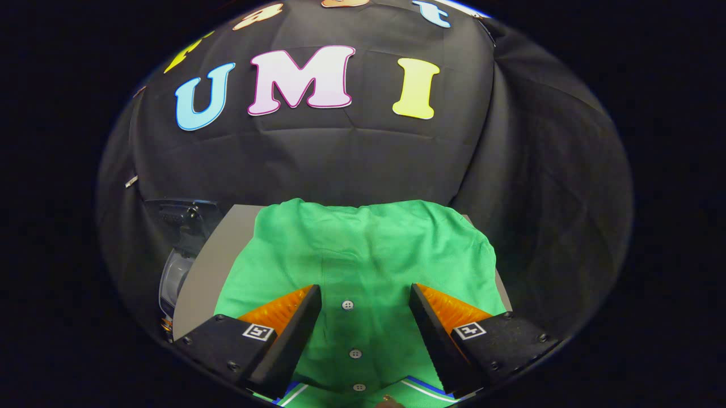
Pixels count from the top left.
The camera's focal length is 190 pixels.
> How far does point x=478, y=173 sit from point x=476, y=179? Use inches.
about 1.3 in
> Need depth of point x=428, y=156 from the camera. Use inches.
about 27.0 in
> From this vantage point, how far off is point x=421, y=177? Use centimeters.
about 74.2 cm
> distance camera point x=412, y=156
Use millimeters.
about 681 mm
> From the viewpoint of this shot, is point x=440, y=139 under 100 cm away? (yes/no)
yes
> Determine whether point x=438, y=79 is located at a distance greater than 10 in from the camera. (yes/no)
yes
